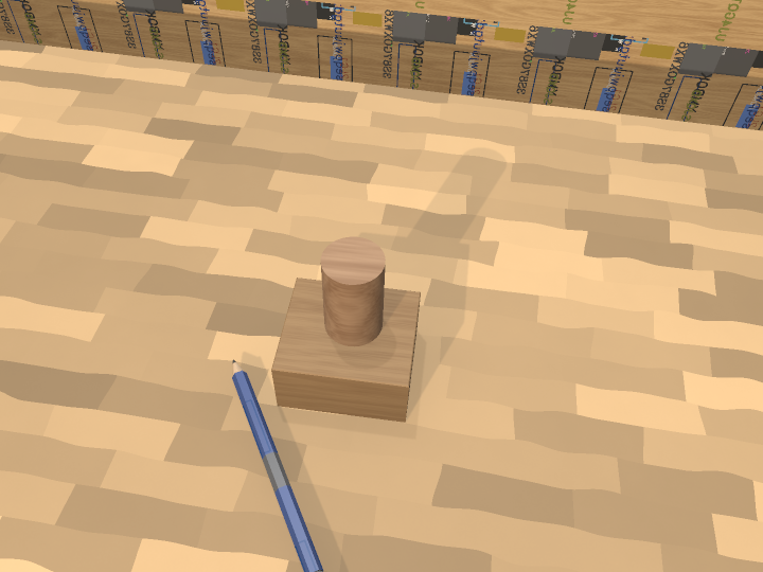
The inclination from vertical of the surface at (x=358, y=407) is 0 degrees.
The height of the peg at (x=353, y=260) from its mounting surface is 45mm.
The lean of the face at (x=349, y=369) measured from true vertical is 90 degrees.
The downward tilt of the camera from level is 50 degrees.
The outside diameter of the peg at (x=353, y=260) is 28mm.
